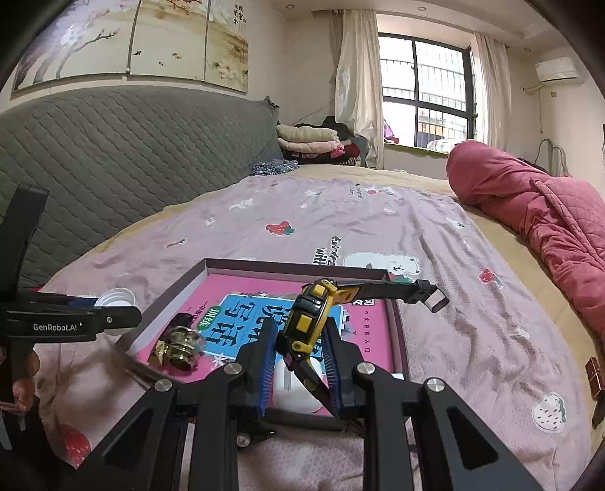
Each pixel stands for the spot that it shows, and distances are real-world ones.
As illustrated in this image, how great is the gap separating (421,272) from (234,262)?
1.073 ft

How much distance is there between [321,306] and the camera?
0.369ft

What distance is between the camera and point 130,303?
0.18 m

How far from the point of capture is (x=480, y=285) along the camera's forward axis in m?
0.32

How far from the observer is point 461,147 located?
71.8cm

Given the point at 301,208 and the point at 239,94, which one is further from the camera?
the point at 239,94

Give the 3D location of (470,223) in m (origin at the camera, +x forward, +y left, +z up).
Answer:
(0.564, -0.522, 0.126)

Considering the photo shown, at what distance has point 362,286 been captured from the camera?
142mm

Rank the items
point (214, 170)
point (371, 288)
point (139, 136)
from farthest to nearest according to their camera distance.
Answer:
1. point (214, 170)
2. point (139, 136)
3. point (371, 288)

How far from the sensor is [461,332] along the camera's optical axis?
0.806 ft

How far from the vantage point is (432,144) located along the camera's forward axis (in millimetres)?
2739

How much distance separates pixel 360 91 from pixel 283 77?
919mm

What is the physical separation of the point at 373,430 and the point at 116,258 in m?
0.57

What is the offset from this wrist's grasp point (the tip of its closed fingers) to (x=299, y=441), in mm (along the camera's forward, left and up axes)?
(23, 2, -111)

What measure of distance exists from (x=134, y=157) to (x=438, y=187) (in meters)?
1.48

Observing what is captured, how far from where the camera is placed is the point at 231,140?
1152mm

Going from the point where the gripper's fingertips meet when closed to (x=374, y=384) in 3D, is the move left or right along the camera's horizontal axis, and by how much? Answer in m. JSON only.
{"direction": "right", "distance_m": 0.023}

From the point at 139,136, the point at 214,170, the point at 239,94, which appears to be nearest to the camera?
the point at 139,136

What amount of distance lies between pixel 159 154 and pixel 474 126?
3880 mm

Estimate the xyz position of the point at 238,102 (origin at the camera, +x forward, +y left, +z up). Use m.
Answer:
(1.201, 0.398, 1.047)

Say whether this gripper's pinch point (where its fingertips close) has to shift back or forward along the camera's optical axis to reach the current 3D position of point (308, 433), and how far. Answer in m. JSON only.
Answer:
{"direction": "forward", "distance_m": 0.027}

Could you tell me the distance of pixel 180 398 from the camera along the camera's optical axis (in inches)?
2.42

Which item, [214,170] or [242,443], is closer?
[242,443]

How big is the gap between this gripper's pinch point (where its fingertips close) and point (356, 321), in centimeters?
16.3

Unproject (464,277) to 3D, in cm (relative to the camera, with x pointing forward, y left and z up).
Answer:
(34.6, -29.9, -2.3)

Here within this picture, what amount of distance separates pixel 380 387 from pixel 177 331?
0.690 feet
